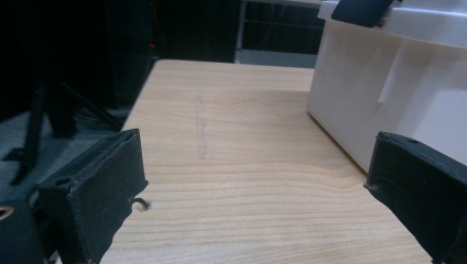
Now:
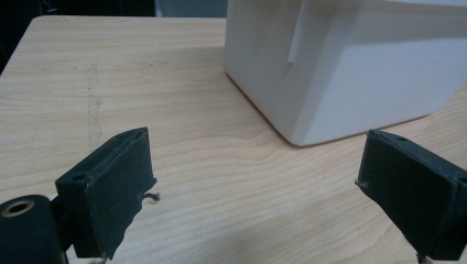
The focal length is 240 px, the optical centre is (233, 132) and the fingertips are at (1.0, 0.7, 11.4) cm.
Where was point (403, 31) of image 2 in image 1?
out of view
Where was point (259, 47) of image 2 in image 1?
[347, 90]
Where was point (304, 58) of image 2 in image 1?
[395, 100]
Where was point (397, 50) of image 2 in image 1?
out of view
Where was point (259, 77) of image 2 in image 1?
[344, 116]
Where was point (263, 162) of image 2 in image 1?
[346, 191]
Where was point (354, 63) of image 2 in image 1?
[447, 107]
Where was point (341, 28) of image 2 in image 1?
[437, 74]
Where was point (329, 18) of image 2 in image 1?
[425, 66]
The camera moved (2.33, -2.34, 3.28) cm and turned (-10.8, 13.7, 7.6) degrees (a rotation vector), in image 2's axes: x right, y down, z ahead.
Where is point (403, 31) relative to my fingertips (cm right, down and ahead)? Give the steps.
Match in image 1: out of view, so can't triangulate
Estimated depth ~ 15.6 cm
Right of the camera ~ 11.2 cm
Down from the camera ~ -6.7 cm
Offset = (right, down, depth) - fingertips = (11.2, -6.7, 15.6) - (1.0, 0.7, 11.4) = (10.2, -7.4, 4.2) cm
Between the fingers? no
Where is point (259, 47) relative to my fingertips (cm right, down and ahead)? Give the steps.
Match in image 1: (347, 90)
Lens distortion: small
With the camera's turn undone = (347, 90) rotated by (10.8, -13.7, -7.6) degrees = (278, 35)
Shift in x = 278 - 259 = 19 px
Pixels from centre = 278 - 233 = 45 px
Depth = (focal length * move right - pixels from centre * move ahead) / shift = (240 * 2.33 - 45 * 3.28) / 19 = (559.2 - 147.6) / 19 = 411.6 / 19 = 21.7 cm
Right of the camera = (x - centre x) * depth / focal length = (259 - 233) * 21.7 / 240 = 2.4 cm
Down from the camera = (y - centre y) * depth / focal length = (47 - 132) * 21.7 / 240 = -7.7 cm
Offset = (right, down, depth) - fingertips = (2.4, -7.7, 21.7) - (1.0, 0.7, 11.4) = (1.4, -8.4, 10.3) cm
Between the fingers? no
